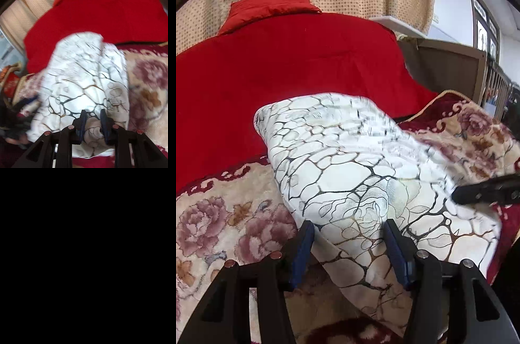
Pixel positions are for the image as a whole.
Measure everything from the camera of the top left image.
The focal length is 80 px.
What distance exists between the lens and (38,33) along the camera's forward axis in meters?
0.567

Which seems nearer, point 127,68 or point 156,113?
point 156,113

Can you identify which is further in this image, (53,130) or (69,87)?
(69,87)

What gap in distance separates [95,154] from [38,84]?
1.592 ft

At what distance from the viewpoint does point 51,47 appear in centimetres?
54.3

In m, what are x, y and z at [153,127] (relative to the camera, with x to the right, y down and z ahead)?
(0.142, 0.087, 0.096)

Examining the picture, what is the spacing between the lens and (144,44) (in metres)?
0.258

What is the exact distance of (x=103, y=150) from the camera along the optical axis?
8.0 cm

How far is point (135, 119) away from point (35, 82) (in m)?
0.592

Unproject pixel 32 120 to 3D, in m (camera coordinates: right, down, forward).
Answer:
(-0.119, 0.077, 0.137)

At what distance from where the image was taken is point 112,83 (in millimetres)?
145

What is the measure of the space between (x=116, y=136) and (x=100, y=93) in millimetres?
78

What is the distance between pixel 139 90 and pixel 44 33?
2.549ft

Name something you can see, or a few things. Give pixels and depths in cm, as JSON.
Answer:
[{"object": "garment", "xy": [77, 72], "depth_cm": 16.7}]

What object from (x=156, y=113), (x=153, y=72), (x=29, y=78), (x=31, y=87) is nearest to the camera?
(x=156, y=113)

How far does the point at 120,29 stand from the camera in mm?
298

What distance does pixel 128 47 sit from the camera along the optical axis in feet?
0.933

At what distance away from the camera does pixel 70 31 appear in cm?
43.8
